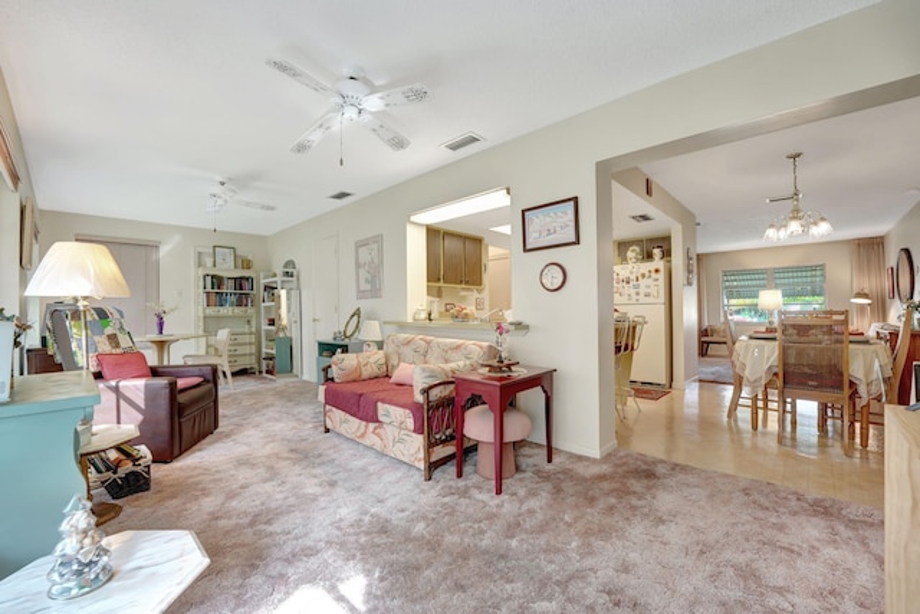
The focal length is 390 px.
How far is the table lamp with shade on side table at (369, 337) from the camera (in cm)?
444.1
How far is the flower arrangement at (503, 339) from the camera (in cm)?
285.1
